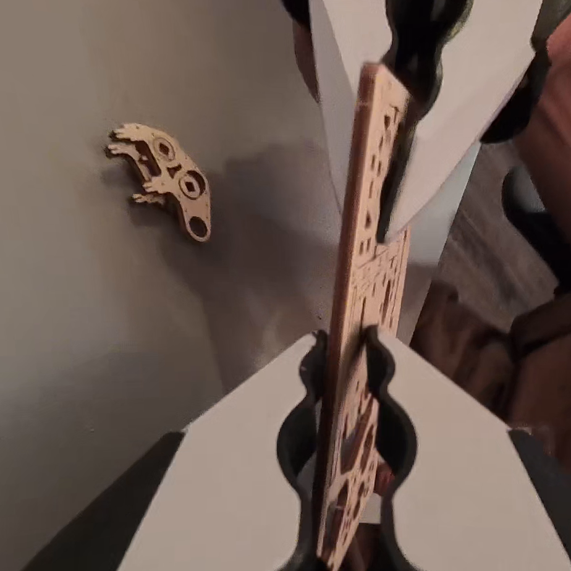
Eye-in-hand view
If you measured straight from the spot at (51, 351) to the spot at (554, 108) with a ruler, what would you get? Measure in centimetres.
31.7 cm.
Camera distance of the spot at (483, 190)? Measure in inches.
80.7 in.
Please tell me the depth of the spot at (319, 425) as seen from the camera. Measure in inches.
5.1 in.
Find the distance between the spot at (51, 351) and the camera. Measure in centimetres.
16.4 cm.
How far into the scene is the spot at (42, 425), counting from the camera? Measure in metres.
0.151 m.
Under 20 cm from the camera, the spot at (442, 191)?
No.
